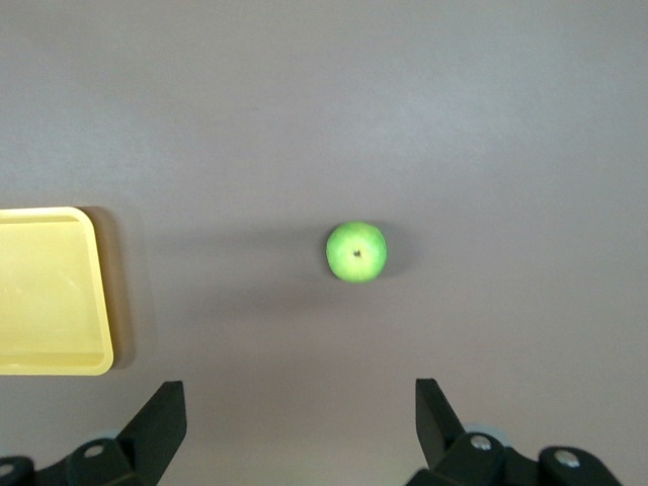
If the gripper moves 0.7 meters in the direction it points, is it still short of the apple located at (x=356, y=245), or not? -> No
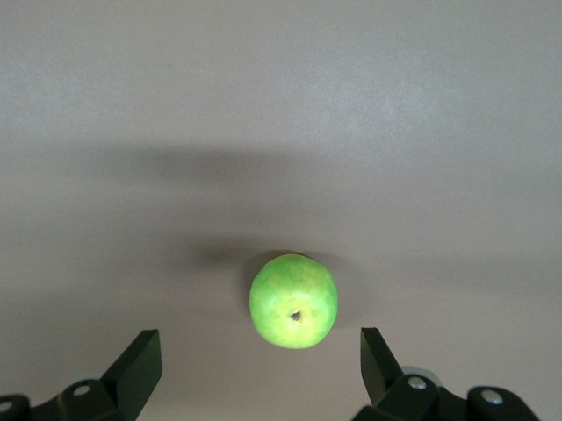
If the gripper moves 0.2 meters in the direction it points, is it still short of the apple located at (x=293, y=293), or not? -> No
